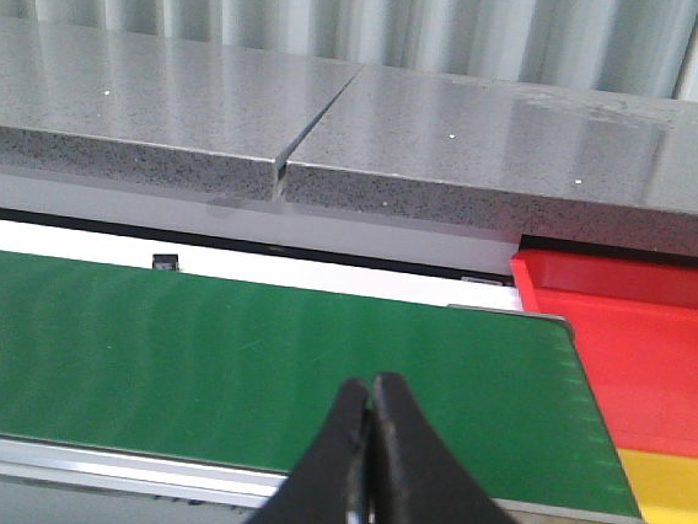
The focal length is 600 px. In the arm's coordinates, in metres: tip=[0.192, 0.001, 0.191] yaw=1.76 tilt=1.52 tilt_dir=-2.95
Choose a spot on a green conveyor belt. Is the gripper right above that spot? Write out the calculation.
Green conveyor belt: pixel (108, 357)
Going straight down, the gripper lands: below the image
Offset right in the image ≈ -0.130 m
Offset up in the image ≈ 0.162 m
Image right, in the arm's axes = (cos(yaw), sin(yaw)) = (cos(1.76), sin(1.76)) = (-0.188, 0.982)
Image up, in the arm's axes = (-sin(yaw), cos(yaw)) = (-0.982, -0.188)
Move = offset right × image right + offset up × image up = -0.130 × (-0.188, 0.982) + 0.162 × (-0.982, -0.188) = (-0.135, -0.158) m
Target = tip + move = (0.192, 0.001) + (-0.135, -0.158) = (0.057, -0.157) m
Distance to move = √((-0.135)² + (-0.158)²) = 0.208 m
Lined up (within 0.02 m)? 0.208 ≥ 0.02, so no
